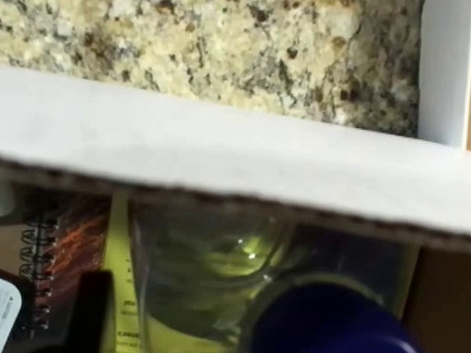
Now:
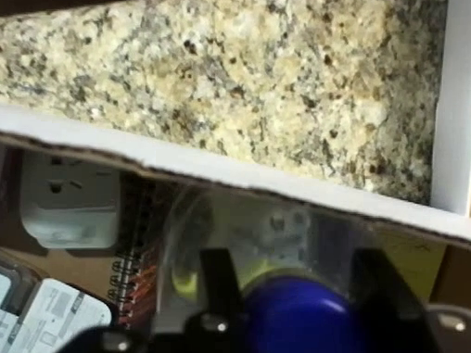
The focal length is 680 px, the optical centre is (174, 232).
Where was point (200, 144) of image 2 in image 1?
[123, 76]
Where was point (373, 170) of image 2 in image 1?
[344, 96]
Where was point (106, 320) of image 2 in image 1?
[15, 303]
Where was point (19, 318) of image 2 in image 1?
out of view
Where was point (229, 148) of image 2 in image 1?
[160, 80]
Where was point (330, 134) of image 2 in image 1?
[288, 54]
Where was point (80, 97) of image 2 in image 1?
out of view
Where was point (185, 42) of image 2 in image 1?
out of view
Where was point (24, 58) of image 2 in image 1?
out of view
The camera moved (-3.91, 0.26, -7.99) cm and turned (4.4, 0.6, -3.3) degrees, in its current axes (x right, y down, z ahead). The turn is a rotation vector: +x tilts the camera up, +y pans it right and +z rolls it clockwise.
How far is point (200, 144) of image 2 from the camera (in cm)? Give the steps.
Match in image 1: (123, 76)
Lens distortion: small
Without the rotation = (123, 76) rotated by (-4.4, -0.6, 3.3) degrees = (124, 127)
Parallax in x = 124 - 200 = -76 px
Pixels from centre = 124 - 174 = -50 px
Depth = (focal length * move right - pixels from centre * move ahead) / parallax = (680 * (-3.91) - (-50) * (-7.99)) / (-76) = (-2658.8 - 399.5) / (-76) = -3058.3 / (-76) = 40.2 cm
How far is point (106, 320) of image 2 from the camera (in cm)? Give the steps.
Match in image 1: (15, 303)
Lens distortion: small
Without the rotation = (15, 303) rotated by (-4.4, -0.6, 3.3) degrees = (0, 347)
Parallax in x = 0 - 106 = -106 px
Pixels from centre = 0 - 174 = -174 px
Depth = (focal length * move right - pixels from centre * move ahead) / parallax = (680 * (-3.91) - (-174) * (-7.99)) / (-106) = (-2658.8 - 1390.26) / (-106) = -4049.06 / (-106) = 38.2 cm
